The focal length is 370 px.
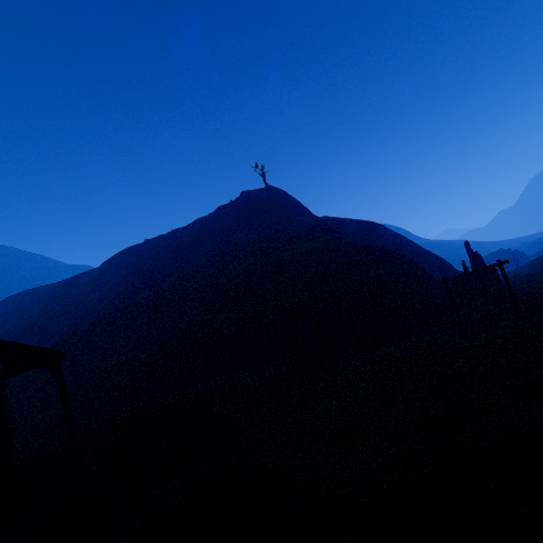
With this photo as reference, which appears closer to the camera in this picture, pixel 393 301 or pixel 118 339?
pixel 393 301

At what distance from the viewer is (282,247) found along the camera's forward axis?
1214 inches

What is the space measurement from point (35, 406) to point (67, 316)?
86.9 ft

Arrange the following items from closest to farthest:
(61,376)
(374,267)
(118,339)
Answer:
1. (61,376)
2. (374,267)
3. (118,339)

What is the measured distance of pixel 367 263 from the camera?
24064 mm

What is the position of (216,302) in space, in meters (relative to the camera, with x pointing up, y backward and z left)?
(-2.08, -25.81, 3.69)

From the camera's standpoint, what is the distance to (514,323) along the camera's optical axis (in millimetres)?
12325

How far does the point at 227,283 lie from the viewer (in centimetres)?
2670

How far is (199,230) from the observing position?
48137mm

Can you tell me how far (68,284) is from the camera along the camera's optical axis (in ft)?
203

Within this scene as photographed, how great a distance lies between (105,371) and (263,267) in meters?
11.7

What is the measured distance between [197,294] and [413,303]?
14.7m

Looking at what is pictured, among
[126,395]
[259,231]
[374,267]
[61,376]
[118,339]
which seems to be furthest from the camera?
[259,231]

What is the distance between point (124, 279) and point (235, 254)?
23.6m

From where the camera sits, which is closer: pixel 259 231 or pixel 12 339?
pixel 259 231

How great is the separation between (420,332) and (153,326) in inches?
774

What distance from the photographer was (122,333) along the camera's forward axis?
1160 inches

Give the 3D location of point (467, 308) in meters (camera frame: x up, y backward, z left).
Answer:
(-2.11, -20.60, -11.35)

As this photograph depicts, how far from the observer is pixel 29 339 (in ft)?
145

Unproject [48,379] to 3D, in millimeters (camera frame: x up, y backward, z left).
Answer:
(-7186, -26368, 14787)

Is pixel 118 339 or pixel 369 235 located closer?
pixel 118 339

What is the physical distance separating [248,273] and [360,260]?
7.71m

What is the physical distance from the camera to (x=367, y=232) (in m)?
42.4
